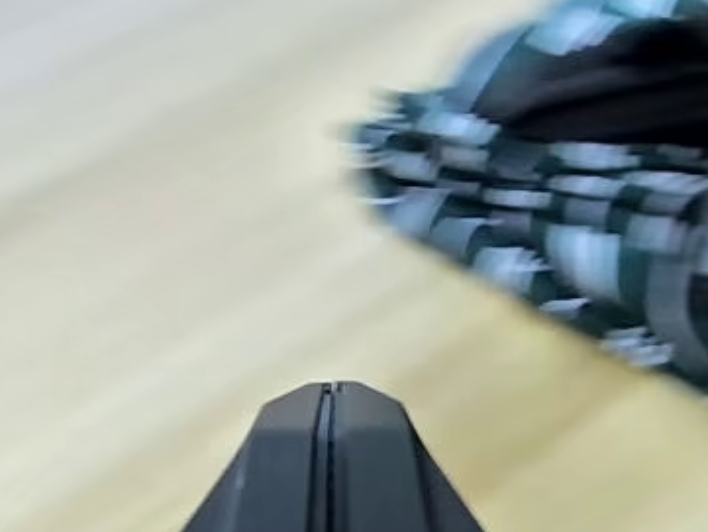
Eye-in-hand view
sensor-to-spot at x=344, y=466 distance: 3 inches.
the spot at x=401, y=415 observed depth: 3 inches.
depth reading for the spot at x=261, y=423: 3 inches.
